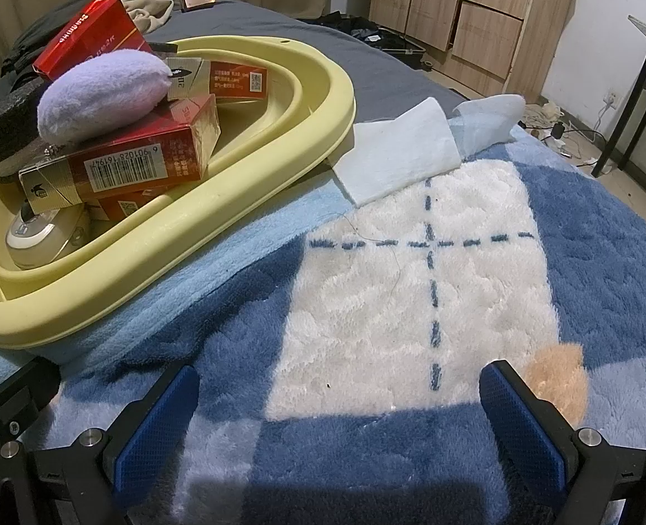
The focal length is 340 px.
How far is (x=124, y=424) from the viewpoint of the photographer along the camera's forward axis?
0.197ft

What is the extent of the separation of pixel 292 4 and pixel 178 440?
2149 millimetres

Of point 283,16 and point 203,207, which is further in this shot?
point 283,16

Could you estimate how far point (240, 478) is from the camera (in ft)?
0.245

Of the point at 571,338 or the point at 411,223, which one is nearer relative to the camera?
the point at 571,338

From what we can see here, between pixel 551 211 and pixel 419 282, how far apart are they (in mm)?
86

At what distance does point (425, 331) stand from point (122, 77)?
16.0cm

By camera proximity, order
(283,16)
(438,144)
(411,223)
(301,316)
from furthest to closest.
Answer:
(283,16) → (438,144) → (411,223) → (301,316)

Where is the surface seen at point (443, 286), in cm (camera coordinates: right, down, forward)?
(4.2, 0.8, 11.3)

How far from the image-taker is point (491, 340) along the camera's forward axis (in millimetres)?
97

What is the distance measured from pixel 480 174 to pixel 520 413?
0.123m

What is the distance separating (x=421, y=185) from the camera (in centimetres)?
14.7

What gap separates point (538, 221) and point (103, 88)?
0.203 m

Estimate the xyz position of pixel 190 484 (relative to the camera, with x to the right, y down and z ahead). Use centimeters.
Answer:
(-3.7, 6.0, 7.3)

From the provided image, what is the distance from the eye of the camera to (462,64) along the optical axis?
1.388 metres

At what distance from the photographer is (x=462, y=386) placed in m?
0.089

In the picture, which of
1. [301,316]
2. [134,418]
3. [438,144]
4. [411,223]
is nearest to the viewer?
[134,418]

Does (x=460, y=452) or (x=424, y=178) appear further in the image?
(x=424, y=178)

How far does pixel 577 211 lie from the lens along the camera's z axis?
0.445ft

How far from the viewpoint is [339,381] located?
93 mm

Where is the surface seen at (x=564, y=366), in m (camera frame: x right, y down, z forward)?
(0.079, 0.033, 0.086)

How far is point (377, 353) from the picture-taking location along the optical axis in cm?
9.8

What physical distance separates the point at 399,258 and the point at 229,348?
0.067 meters
